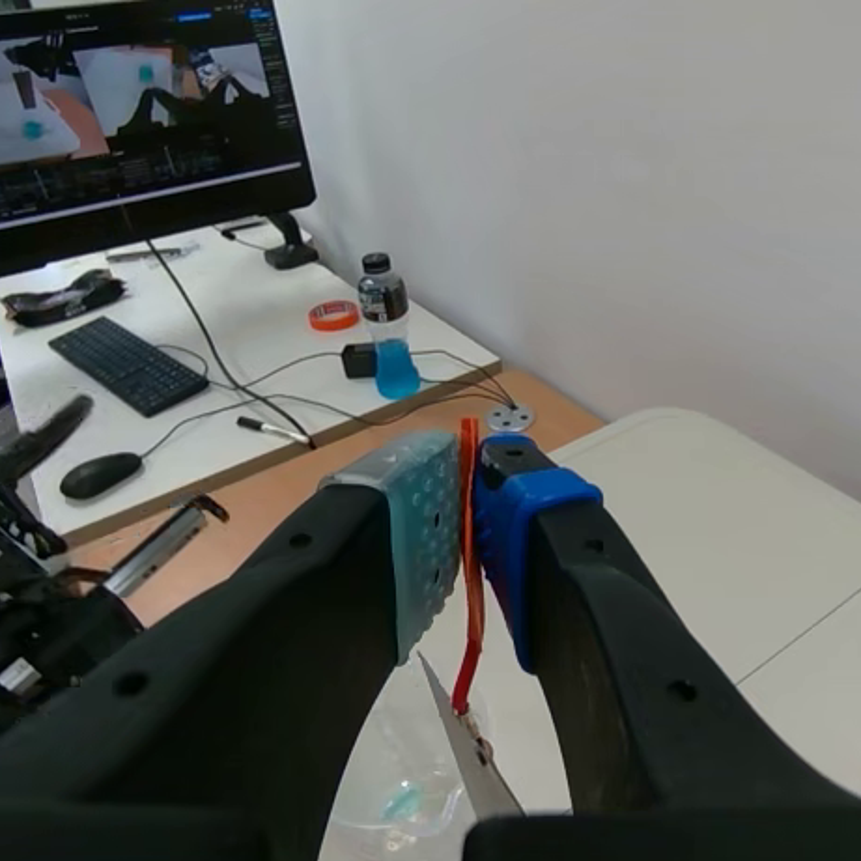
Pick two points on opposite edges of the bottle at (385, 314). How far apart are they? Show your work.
Real size ≈ 23.3 cm
Edge pixels: (376, 253), (398, 398)
Apparent size = √((398 − 376)² + (398 − 253)²) = 147 px
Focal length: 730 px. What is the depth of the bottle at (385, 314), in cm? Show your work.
Depth = focal length × real size ÷ apparent size = 730 × 23.3 ÷ 147 = 115.7 cm
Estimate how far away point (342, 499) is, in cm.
10.0
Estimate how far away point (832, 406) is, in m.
0.75
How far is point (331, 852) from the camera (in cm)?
39.2
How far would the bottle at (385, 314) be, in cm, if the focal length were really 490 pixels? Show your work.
Depth = focal length × real size ÷ apparent size = 490 × 23.3 ÷ 147 = 77.7 cm
